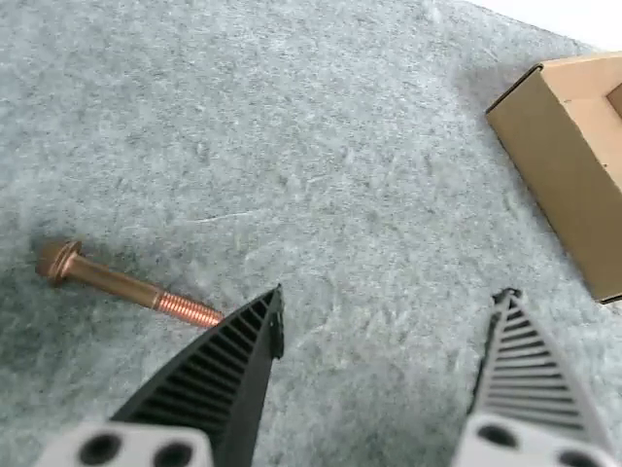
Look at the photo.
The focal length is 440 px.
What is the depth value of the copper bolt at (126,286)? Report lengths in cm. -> 18.2 cm.
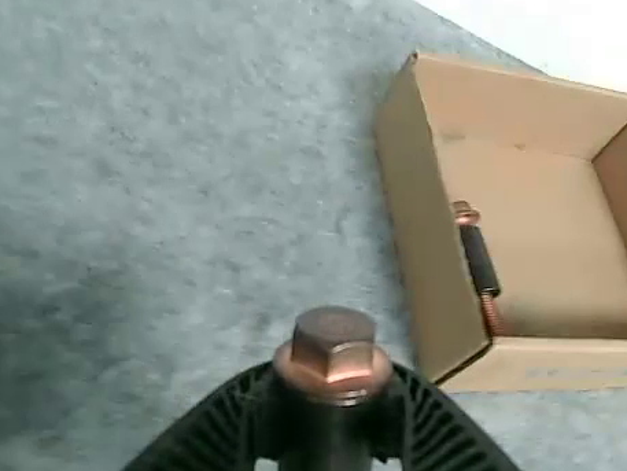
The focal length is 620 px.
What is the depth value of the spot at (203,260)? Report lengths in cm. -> 25.7 cm.
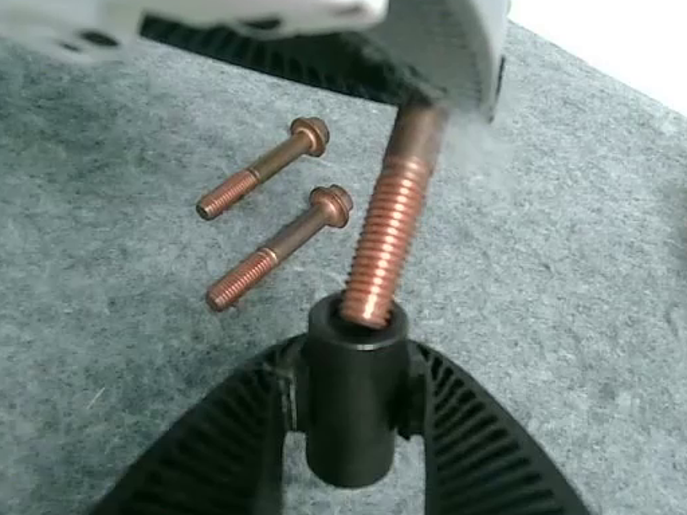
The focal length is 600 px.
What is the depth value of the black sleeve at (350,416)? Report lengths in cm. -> 11.3 cm.
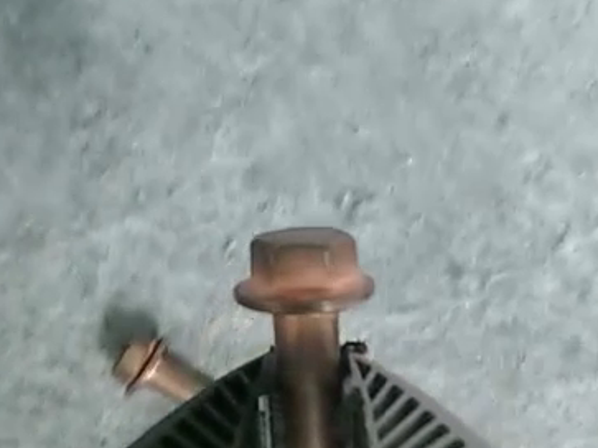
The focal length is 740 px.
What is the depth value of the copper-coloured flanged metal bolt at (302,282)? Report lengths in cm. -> 11.4 cm.
